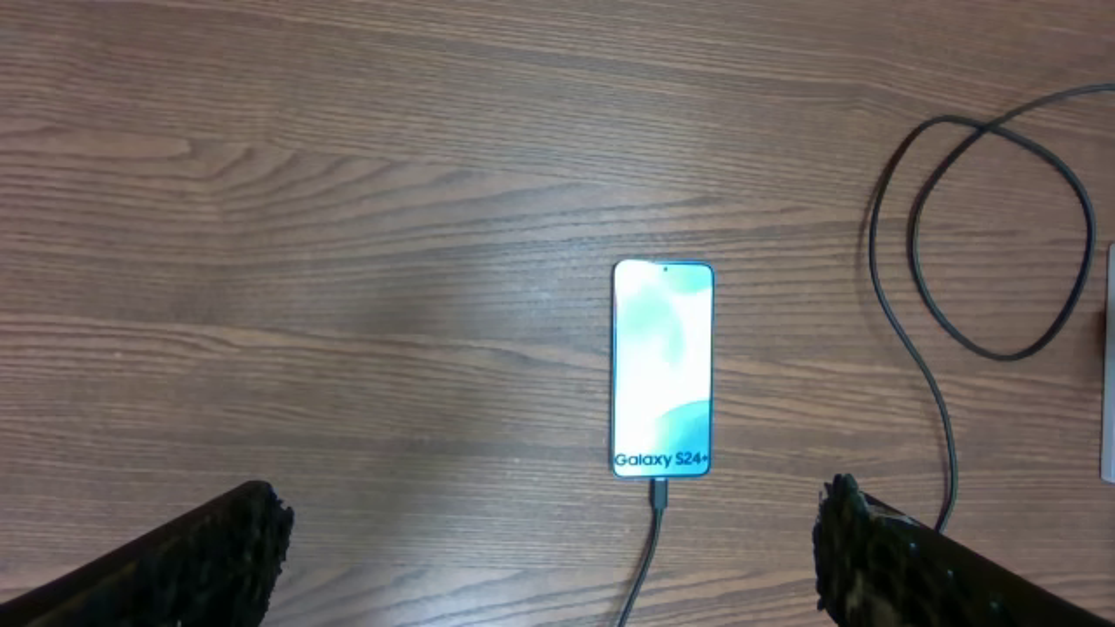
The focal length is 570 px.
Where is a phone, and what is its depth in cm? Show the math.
Position in the image: (659, 288)
Opposite edges: (661, 476), (663, 262)
Span in the image = √((663 - 661)² + (476 - 262)²) = 214 px
Actual span ≈ 15.7 cm
Distance from the camera = focal length × actual span / span in the image = 570 × 15.7 / 214 = 41.8 cm
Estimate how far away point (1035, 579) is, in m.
0.471
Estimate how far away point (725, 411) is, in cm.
43.1
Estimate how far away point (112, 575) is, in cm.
6.3
